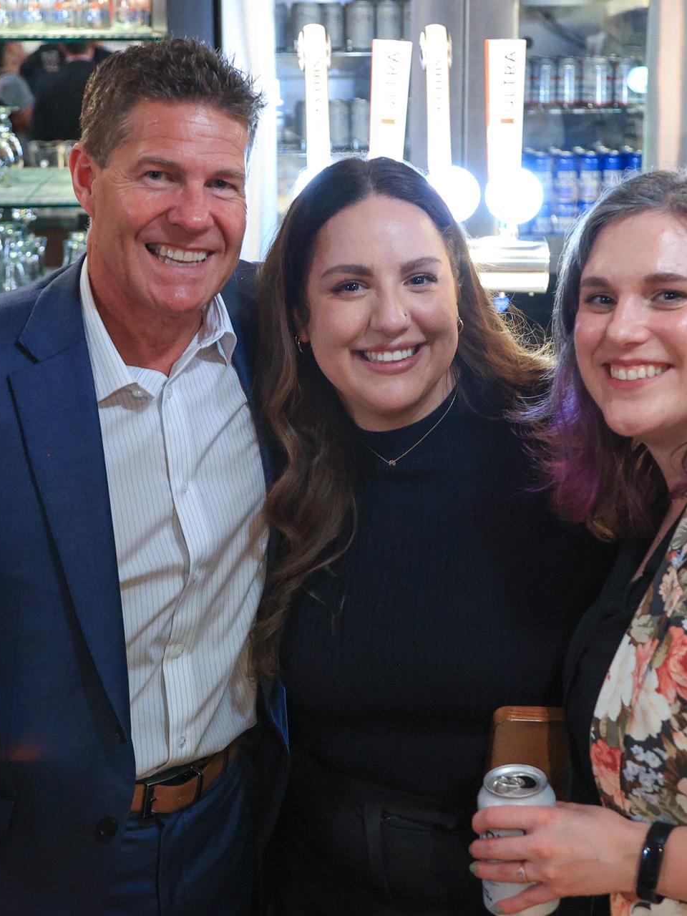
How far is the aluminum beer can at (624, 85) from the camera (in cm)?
492.6
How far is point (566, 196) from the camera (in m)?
5.008
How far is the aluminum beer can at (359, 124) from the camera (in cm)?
494.1
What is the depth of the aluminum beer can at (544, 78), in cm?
494.9
